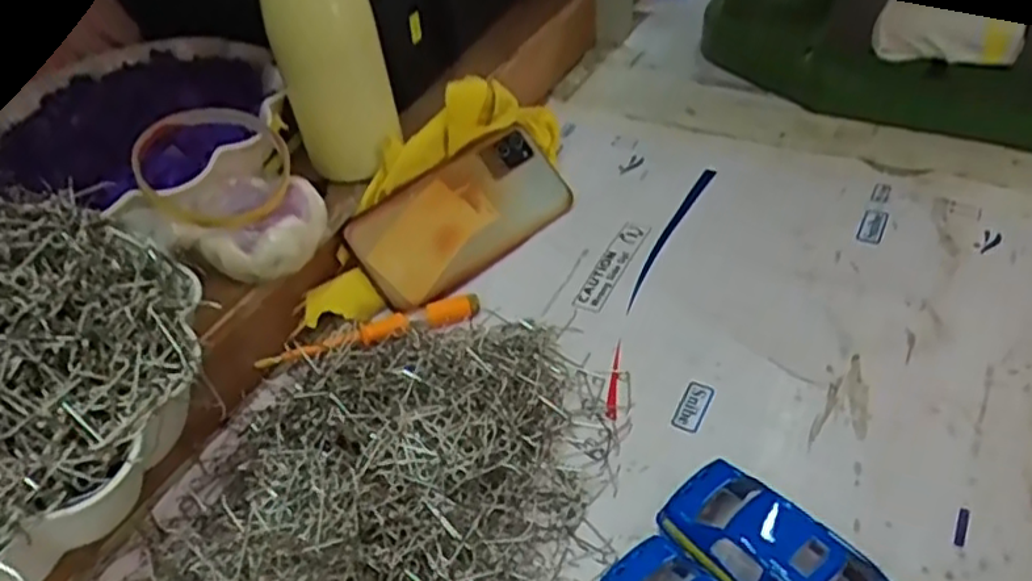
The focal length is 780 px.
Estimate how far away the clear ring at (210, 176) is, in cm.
46.6
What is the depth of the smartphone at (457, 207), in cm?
54.8
